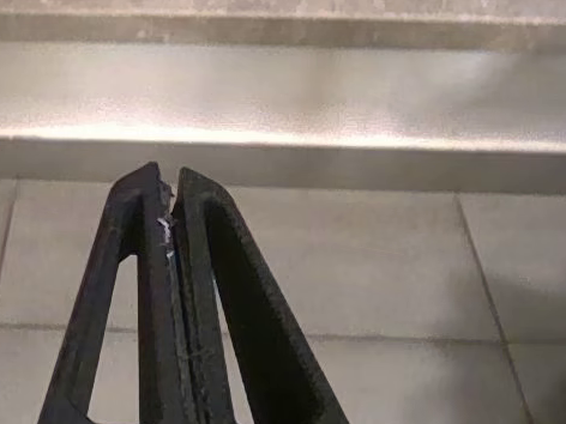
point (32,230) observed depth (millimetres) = 961
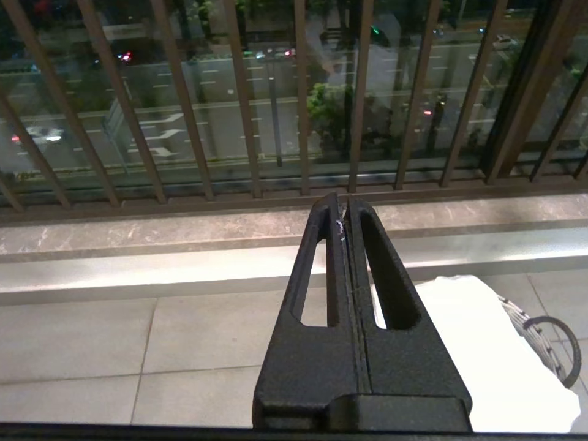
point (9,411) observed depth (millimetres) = 1052
